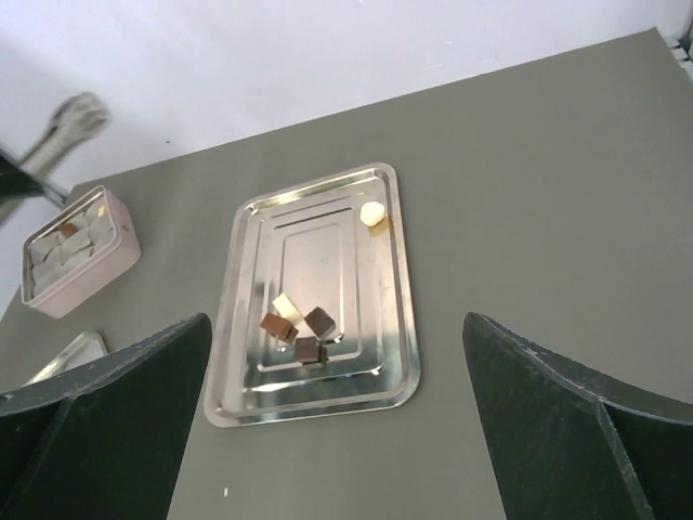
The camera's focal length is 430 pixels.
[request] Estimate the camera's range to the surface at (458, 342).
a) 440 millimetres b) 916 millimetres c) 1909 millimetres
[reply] a) 440 millimetres
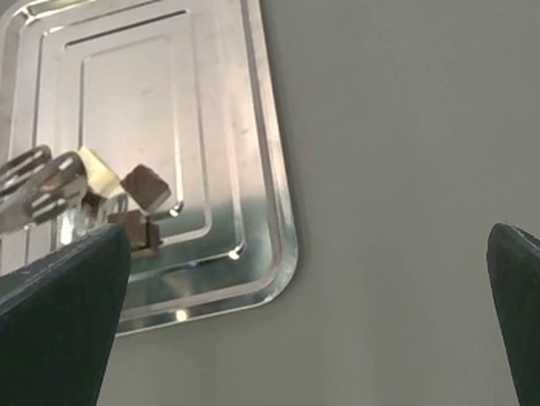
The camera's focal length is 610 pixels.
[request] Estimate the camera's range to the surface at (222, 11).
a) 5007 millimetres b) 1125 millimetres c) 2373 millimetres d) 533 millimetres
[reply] d) 533 millimetres
